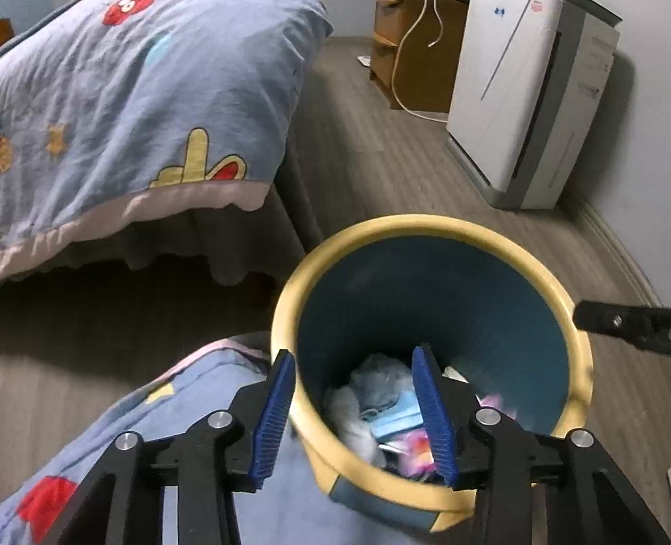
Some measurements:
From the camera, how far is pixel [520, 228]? 0.721 metres
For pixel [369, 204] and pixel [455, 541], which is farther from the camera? pixel [369, 204]
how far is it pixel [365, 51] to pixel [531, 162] 1.976 metres
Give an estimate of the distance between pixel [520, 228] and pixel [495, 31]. 0.515 metres
